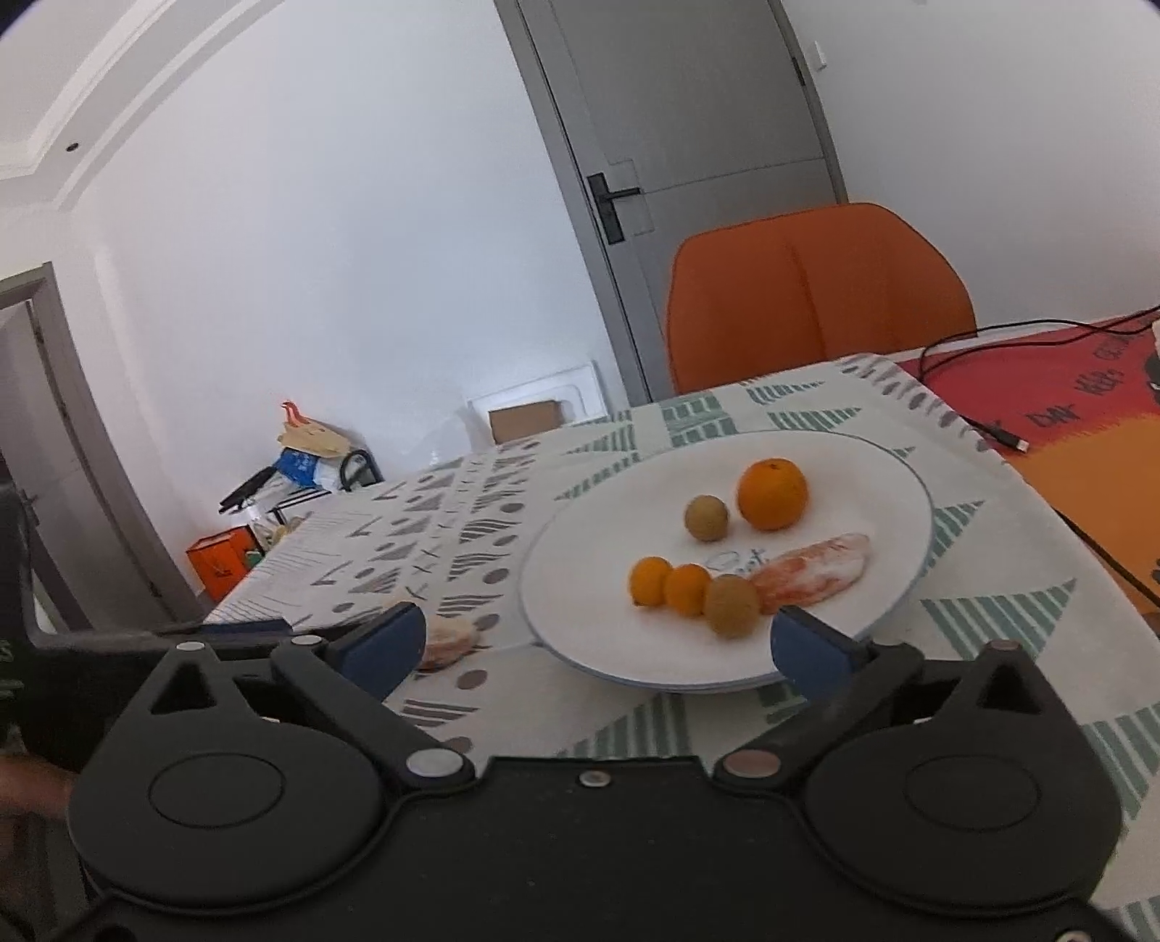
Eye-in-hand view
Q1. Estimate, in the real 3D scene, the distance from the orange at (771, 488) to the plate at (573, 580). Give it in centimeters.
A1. Approximately 11.7 cm

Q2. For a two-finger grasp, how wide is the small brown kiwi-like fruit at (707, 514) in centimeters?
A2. Approximately 2.6 cm

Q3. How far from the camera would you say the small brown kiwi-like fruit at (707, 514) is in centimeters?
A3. Approximately 29.9 cm

